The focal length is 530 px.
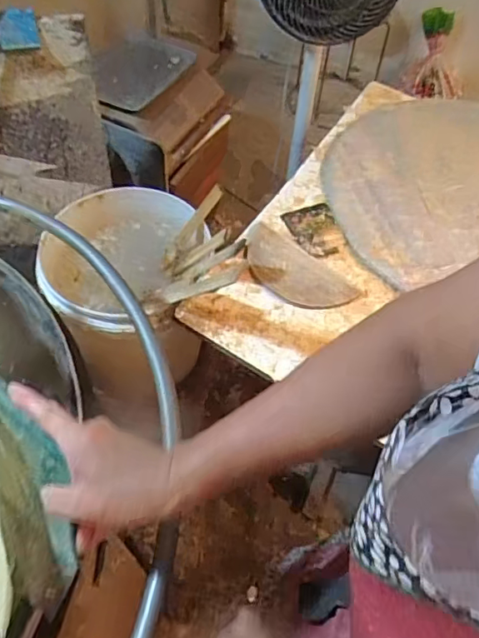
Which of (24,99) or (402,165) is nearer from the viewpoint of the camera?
(24,99)

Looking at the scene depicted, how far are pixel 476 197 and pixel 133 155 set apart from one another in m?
0.780

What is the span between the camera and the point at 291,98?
7.830ft

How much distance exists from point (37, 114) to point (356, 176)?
58.5 centimetres

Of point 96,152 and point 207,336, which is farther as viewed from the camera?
point 96,152

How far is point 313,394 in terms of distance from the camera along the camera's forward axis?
1.308 ft

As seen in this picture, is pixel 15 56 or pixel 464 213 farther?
pixel 464 213

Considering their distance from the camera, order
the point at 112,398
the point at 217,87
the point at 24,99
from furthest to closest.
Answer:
the point at 217,87, the point at 112,398, the point at 24,99

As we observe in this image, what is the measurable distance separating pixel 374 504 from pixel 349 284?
662 mm

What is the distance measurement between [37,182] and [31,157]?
0.181ft

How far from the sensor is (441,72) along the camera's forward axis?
193.3 centimetres

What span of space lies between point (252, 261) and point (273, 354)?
0.549ft

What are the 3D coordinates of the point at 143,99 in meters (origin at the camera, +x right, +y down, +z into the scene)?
(-0.255, -0.587, 1.370)

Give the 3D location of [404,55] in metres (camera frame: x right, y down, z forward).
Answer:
(0.663, -1.059, 2.024)

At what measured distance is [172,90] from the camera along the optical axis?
1352 millimetres

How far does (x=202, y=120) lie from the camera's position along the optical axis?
4.615 ft

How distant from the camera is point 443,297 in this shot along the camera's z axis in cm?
36.3

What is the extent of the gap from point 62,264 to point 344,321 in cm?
50.0

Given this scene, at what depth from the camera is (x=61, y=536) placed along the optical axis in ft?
1.501

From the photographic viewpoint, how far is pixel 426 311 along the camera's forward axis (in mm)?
372

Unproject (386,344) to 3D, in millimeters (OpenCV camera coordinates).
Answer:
(106, 17, 387)

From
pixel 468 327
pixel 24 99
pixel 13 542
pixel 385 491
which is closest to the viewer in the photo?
pixel 385 491

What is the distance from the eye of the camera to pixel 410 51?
2.041 metres
